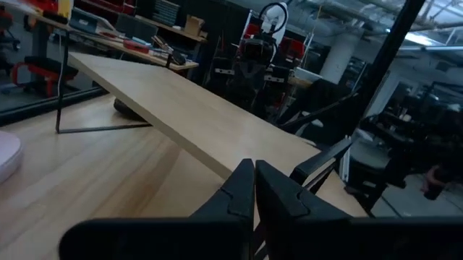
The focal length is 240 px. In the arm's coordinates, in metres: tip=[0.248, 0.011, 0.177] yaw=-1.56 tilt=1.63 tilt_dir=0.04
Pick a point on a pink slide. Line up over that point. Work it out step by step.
Pink slide: pixel (13, 140)
Going straight down, the gripper lands: below the image
Error right in the image ≈ -0.271 m
Error up in the image ≈ 0.198 m
Image right, in the arm's axes = (cos(yaw), sin(yaw)) = (cos(-1.56), sin(-1.56)) = (0.011, -1.000)
Image up, in the arm's axes = (-sin(yaw), cos(yaw)) = (1.000, 0.011)
Move = error right × image right + error up × image up = -0.271 × (0.011, -1.000) + 0.198 × (1.000, 0.011) = (0.195, 0.273) m
New position = tip + move = (0.248, 0.011) + (0.195, 0.273) = (0.443, 0.284) m
Length of the move = √(0.195² + 0.273²) = 0.335 m
Lined up before the move (within 0.02 m)? 0.335 ≥ 0.02, so no
